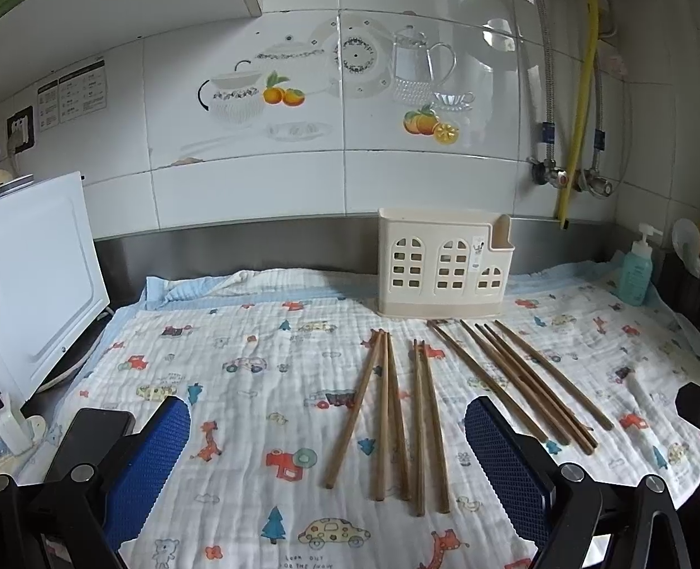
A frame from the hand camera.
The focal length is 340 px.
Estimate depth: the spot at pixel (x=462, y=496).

About 22.6 cm.

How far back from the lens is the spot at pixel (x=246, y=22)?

About 41.3 cm.

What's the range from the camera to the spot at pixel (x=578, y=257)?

About 64.2 cm.

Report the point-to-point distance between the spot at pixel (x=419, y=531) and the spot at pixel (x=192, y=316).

About 42.4 cm.

